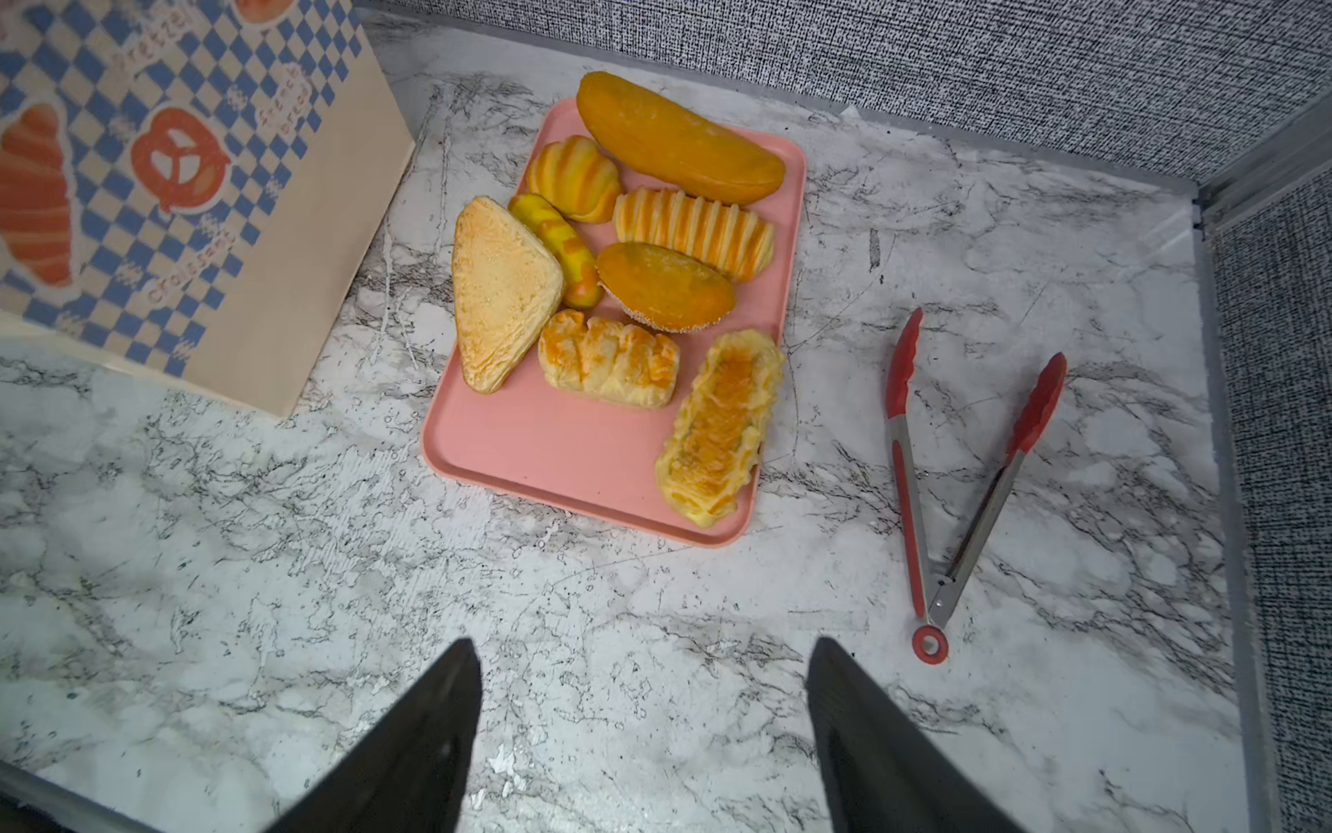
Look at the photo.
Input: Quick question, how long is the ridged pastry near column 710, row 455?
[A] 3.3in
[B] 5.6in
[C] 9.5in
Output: [B] 5.6in
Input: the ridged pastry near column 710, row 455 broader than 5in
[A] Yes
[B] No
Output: [B] No
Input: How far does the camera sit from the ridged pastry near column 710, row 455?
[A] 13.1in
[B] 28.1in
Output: [A] 13.1in
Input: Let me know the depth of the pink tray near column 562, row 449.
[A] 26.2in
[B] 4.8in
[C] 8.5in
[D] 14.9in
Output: [D] 14.9in
